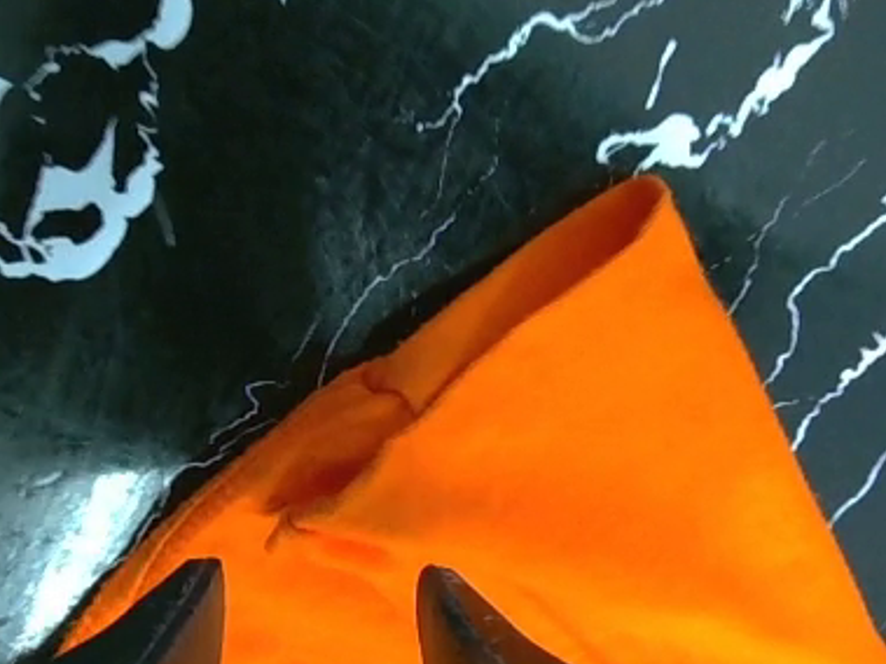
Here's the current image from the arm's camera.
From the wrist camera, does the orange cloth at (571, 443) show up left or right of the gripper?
right

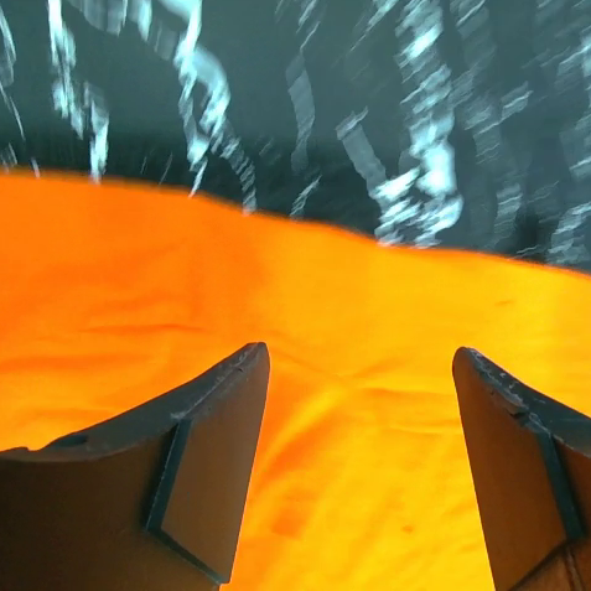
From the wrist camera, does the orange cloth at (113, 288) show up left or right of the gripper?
left

